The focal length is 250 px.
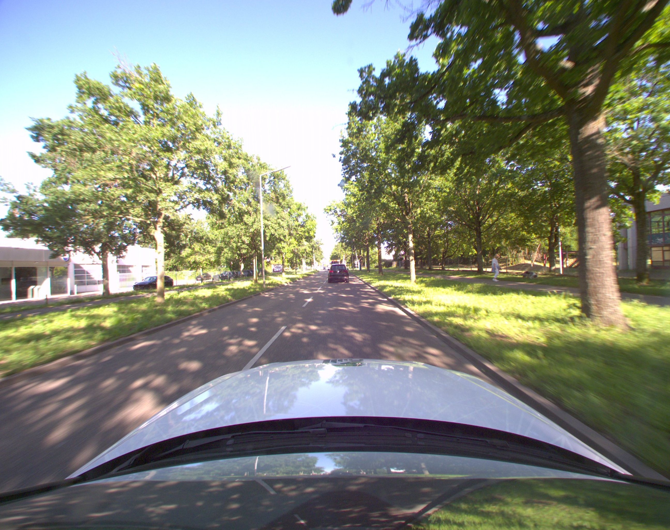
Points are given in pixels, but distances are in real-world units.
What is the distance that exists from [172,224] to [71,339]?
764 centimetres

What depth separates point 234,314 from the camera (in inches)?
332

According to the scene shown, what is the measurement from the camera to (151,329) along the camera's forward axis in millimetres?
6568

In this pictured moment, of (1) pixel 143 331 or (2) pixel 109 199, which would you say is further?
(2) pixel 109 199

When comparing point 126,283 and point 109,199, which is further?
point 126,283

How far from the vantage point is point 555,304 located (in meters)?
7.02

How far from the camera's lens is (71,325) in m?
7.15

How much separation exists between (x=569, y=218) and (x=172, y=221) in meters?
27.2

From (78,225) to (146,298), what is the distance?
4694mm

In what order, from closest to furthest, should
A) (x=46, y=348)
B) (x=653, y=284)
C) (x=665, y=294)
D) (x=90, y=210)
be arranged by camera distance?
(x=46, y=348), (x=665, y=294), (x=653, y=284), (x=90, y=210)

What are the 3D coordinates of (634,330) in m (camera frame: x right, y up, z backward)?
(4.74, -1.06, -4.03)

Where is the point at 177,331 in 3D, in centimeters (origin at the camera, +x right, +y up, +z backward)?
(-419, -175, -650)

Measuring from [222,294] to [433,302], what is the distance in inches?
430

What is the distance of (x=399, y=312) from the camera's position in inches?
308

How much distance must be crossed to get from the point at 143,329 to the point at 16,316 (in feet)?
19.0

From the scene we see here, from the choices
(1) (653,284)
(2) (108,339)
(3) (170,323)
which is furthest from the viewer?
(1) (653,284)

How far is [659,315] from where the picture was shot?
5010mm

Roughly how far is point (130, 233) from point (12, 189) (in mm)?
5288

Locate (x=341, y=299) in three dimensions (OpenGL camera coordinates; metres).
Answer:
(0.09, -1.58, -11.22)

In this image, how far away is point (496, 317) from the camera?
18.6 ft

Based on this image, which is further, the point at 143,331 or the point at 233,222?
the point at 233,222

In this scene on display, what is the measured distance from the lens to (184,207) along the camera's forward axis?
11.2m

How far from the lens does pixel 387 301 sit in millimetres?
10118
